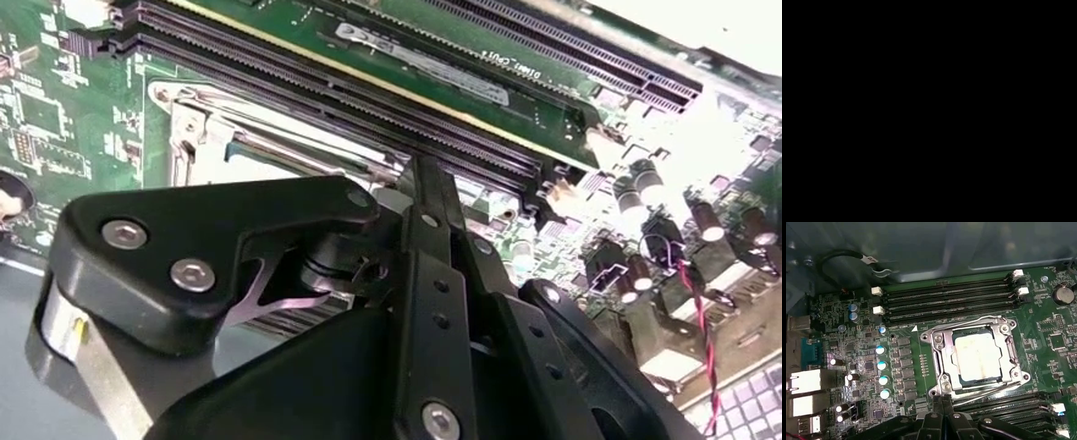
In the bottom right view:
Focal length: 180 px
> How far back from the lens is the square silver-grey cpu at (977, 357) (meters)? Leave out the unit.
0.175
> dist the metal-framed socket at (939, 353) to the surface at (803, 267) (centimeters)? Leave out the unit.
13.4
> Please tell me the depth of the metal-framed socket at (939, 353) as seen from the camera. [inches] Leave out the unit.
7.0
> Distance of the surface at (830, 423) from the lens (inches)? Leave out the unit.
6.4
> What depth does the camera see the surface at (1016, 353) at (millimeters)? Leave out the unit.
180
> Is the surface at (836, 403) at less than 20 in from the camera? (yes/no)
yes
